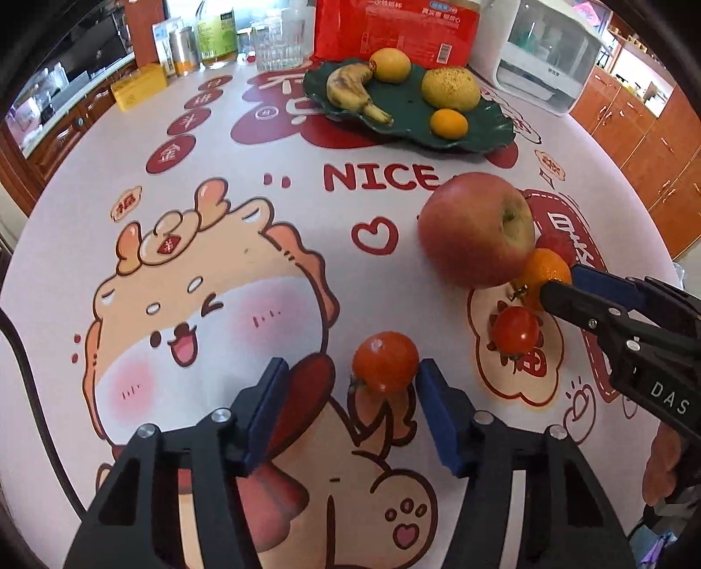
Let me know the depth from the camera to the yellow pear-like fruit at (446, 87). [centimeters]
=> around 19.7 cm
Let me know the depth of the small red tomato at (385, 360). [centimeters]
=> around 10.6 cm
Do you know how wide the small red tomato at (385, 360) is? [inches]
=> around 1.1 in
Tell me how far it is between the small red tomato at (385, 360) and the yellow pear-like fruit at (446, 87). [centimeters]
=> around 26.6 cm
